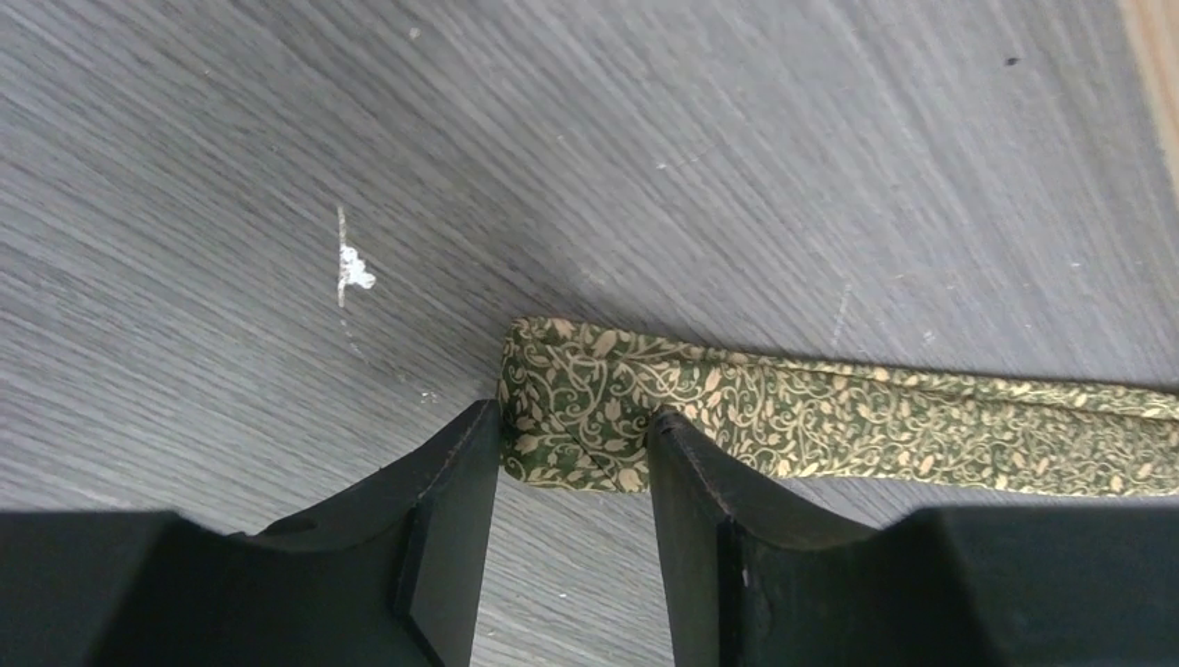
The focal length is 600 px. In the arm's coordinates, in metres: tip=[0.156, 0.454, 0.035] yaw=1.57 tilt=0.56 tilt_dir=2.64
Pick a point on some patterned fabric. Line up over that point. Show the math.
Patterned fabric: at (808, 417)
Where the gripper would land: (569, 412)
Error right in the picture ≈ 0.080 m
Error up in the picture ≈ -0.019 m
Picture right, in the arm's axes = (cos(yaw), sin(yaw)) = (cos(1.57), sin(1.57)) = (0.001, 1.000)
Picture up, in the arm's axes = (-sin(yaw), cos(yaw)) = (-1.000, 0.001)
Move = error right × picture right + error up × picture up = 0.080 × (0.001, 1.000) + (-0.019) × (-1.000, 0.001) = (0.019, 0.080) m
Goal = tip + move = (0.156, 0.454) + (0.019, 0.080) = (0.175, 0.534) m
Length of the move = √(0.019² + 0.080²) = 0.082 m
Lined up already (within 0.02 m)? 0.082 ≥ 0.02, so no
